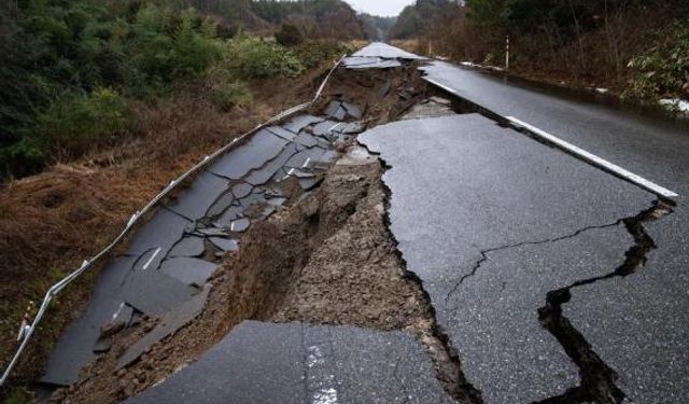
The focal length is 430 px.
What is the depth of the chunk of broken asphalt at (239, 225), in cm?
604.3
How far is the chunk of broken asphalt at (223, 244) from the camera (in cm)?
557.8
